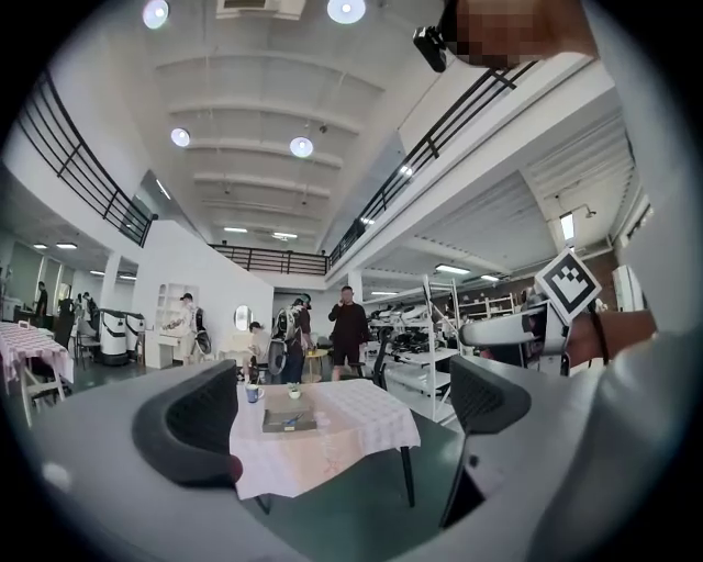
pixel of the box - (289, 423)
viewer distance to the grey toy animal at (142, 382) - Grey toy animal not visible
